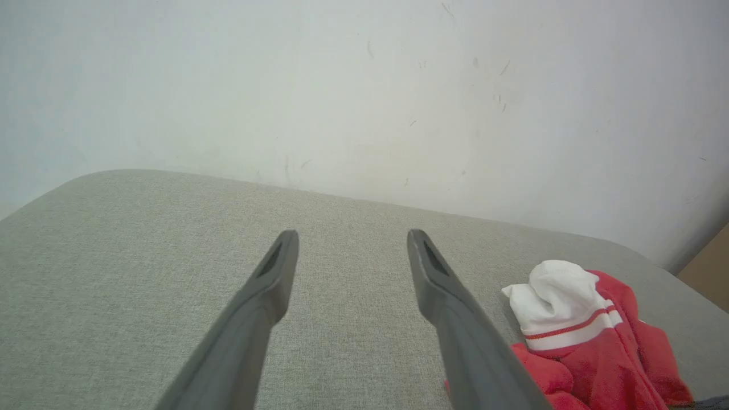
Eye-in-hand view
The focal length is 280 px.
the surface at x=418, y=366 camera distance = 21.2 centimetres.
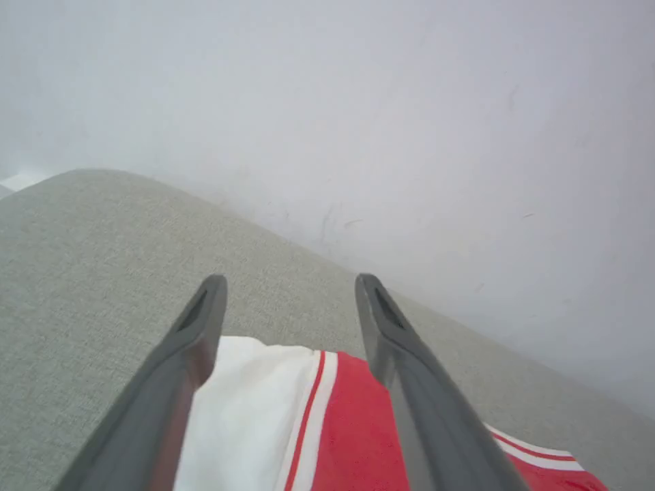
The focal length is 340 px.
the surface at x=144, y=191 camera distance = 34.8 centimetres.
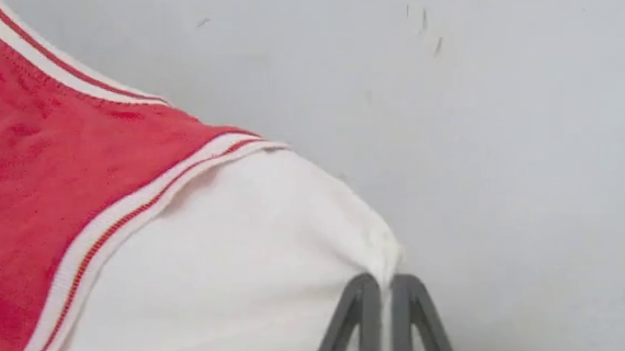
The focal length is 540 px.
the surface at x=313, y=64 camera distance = 44.7 centimetres.
